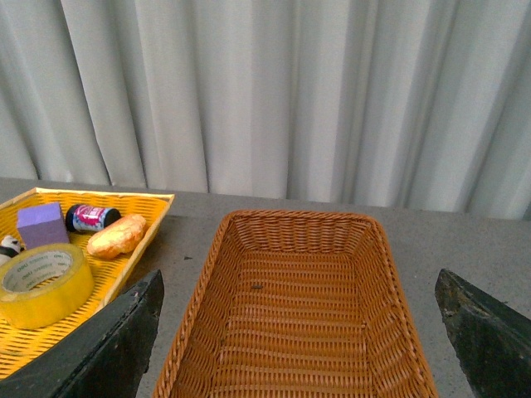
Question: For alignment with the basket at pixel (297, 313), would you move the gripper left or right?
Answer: right

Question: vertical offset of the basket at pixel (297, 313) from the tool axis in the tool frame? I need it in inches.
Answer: down: 10.3

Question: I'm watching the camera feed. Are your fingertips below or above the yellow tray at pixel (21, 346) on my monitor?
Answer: above

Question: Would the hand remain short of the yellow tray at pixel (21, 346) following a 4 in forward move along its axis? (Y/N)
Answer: Y

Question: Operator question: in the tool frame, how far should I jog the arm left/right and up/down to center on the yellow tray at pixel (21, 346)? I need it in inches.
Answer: left: 11.8; down: 10.7

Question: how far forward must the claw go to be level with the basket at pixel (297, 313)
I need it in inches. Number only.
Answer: 8.6

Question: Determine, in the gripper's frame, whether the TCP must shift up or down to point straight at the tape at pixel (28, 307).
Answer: down

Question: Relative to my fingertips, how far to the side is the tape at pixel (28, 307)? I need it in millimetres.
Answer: left: 293

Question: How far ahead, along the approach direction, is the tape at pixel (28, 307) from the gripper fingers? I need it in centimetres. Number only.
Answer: 19.9

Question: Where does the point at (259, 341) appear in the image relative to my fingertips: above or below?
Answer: below

